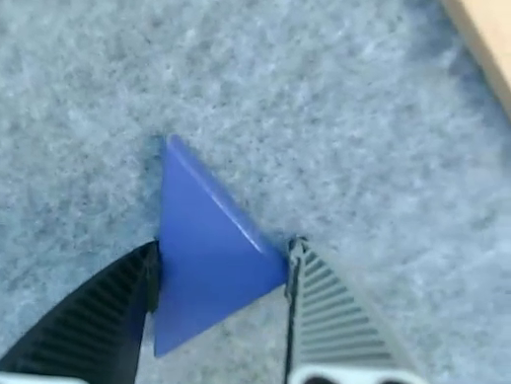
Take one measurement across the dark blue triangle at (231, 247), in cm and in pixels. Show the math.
Physical size ~ 3.1 cm
Edge pixels: (159, 245), (279, 249)
Apparent size = sqrt((279 - 159)**2 + (249 - 245)**2) = 120 px
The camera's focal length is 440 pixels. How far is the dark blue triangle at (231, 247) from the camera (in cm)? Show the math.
Depth = focal length * physical size / apparent size = 440 * 3.1 / 120 = 11.4 cm
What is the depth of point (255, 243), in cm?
11.0
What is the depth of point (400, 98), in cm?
10.0
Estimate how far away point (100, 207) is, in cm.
11.3
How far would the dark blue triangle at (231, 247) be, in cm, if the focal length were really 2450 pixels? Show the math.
Depth = focal length * physical size / apparent size = 2450 * 3.1 / 120 = 63.3 cm
